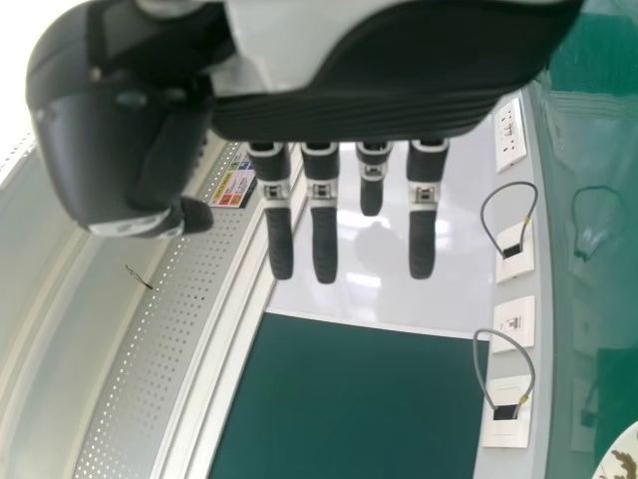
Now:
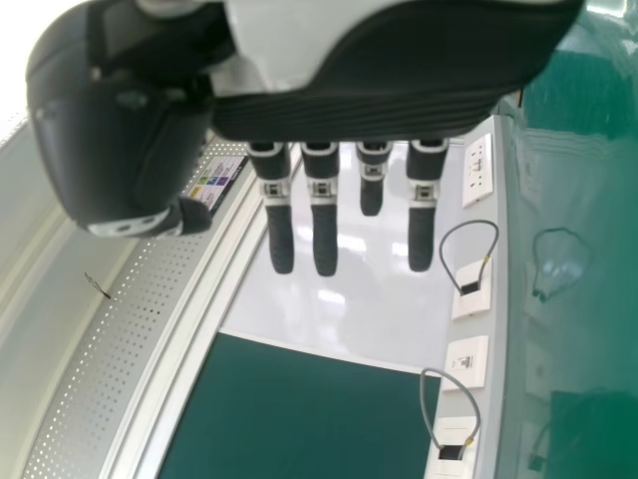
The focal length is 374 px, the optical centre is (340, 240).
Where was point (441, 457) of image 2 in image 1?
[495, 418]
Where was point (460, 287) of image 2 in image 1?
[502, 251]
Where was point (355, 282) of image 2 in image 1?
[397, 253]
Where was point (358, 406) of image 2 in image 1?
[410, 374]
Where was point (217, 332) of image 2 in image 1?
[264, 312]
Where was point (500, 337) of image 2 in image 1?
[547, 297]
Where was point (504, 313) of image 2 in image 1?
[549, 273]
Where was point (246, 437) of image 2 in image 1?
[301, 412]
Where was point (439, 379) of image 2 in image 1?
[487, 343]
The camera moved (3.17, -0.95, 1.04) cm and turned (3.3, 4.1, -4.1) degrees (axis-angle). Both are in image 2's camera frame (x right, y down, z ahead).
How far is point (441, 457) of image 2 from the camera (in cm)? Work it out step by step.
In image 1: (495, 418)
Lens distortion: too large to triangulate
Depth: about 53.1 cm
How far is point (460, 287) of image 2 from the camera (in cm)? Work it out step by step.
In image 1: (502, 251)
Lens distortion: too large to triangulate
Depth: about 74.2 cm
